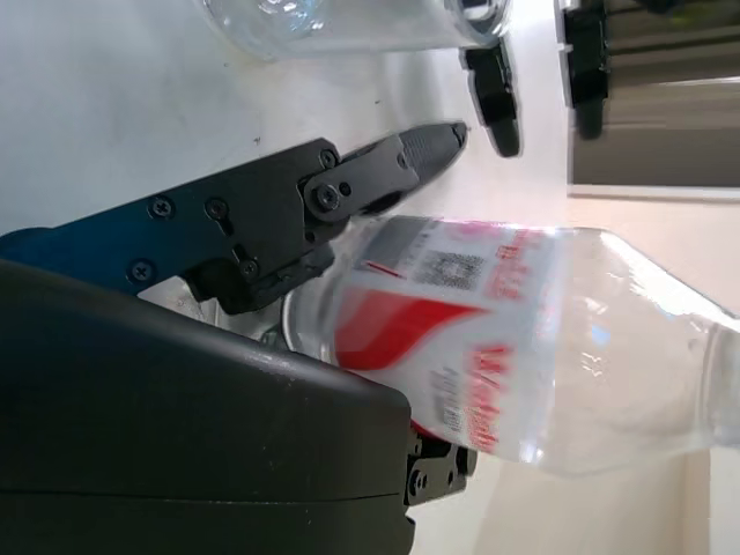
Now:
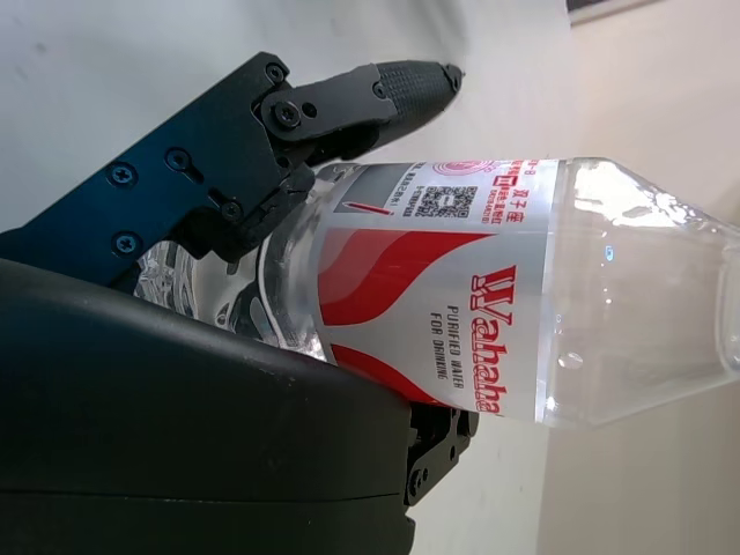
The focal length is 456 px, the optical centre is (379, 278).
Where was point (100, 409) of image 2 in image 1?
on the gripper
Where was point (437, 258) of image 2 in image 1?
moved
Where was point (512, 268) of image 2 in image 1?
moved
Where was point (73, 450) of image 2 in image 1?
on the gripper
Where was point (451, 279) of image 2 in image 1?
moved
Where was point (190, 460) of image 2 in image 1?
on the gripper
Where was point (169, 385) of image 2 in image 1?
on the gripper
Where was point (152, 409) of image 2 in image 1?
on the gripper
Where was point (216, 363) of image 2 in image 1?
on the gripper
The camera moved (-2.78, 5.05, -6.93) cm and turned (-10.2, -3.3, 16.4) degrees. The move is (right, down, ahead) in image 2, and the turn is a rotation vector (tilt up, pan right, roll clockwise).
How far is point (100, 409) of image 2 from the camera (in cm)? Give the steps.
Same point in image 1: it moves with the camera, so can't triangulate
Depth ≈ 5.1 cm
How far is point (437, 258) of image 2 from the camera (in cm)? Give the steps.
Same point in image 1: it moved, so can't triangulate
Depth ≈ 8.1 cm
